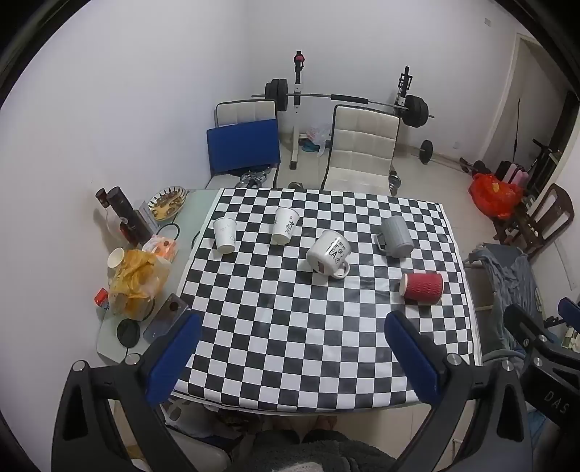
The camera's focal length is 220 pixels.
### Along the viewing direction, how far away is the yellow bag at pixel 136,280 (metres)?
0.402 metres.

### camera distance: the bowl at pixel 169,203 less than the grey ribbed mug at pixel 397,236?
No.

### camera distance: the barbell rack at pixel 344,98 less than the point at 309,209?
No.

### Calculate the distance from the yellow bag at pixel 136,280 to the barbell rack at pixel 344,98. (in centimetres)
199.1 centimetres.

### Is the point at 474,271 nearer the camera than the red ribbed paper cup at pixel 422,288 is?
No.

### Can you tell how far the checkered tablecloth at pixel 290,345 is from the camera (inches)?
18.9 inches.

